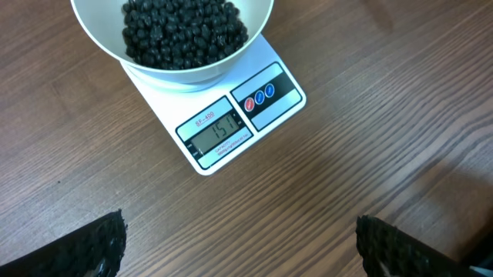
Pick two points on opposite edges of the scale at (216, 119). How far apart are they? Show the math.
Physical size ≈ 15.0 cm
Edge pixels: (162, 122), (270, 46)
Apparent size = √((270 − 162)² + (122 − 46)²) = 132 px
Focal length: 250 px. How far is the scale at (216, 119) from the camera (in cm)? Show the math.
Distance from the camera = focal length × physical size / apparent size = 250 × 15.0 / 132 = 28.4 cm
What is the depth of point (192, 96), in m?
0.271
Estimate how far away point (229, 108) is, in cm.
27.6
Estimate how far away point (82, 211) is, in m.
0.265
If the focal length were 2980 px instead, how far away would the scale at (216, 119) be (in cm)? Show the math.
Distance from the camera = focal length × physical size / apparent size = 2980 × 15.0 / 132 = 338.6 cm
